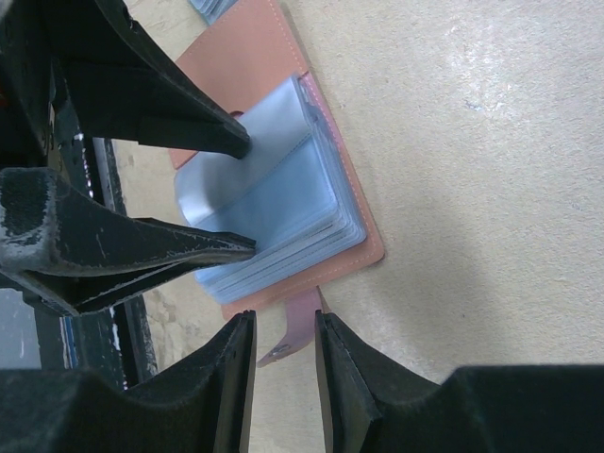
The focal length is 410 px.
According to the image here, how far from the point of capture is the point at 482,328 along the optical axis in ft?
0.54

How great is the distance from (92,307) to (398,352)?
13.2 cm

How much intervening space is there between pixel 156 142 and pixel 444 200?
0.13 m

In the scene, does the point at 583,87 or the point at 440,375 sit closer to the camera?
the point at 583,87

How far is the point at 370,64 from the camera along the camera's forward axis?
19.7 centimetres

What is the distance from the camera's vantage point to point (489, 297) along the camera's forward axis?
165 mm

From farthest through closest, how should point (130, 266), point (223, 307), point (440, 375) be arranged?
point (223, 307), point (440, 375), point (130, 266)

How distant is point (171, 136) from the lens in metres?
0.19

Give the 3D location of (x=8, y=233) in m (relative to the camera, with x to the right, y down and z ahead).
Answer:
(-0.059, 0.001, 0.080)

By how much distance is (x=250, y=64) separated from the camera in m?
0.22

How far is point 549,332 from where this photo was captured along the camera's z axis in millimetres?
153

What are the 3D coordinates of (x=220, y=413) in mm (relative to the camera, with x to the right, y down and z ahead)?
(-16, 37, 79)

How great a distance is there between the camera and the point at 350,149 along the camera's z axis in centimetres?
20.1

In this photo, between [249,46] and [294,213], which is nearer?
[294,213]

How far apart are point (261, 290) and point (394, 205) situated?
0.270 feet

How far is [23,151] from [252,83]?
0.13m

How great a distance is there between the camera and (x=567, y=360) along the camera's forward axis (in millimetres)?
150

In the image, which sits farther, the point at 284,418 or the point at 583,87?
the point at 284,418

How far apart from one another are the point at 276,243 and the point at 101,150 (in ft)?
0.68

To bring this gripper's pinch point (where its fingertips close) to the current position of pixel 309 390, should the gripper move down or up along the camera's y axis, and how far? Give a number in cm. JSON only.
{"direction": "down", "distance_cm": 5.6}

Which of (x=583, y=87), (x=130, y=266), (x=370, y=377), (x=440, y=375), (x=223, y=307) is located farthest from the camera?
(x=223, y=307)

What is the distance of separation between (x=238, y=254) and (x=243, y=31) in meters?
0.13

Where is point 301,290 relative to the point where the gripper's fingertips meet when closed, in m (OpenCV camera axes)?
(0.005, 0.004, 0.062)

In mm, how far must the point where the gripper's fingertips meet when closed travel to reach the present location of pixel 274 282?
64

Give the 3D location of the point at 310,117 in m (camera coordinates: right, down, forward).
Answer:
(0.004, -0.051, 0.193)

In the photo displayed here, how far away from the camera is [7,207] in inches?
3.20

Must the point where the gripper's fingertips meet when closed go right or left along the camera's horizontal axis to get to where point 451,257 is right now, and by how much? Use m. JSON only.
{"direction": "right", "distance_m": 0.069}
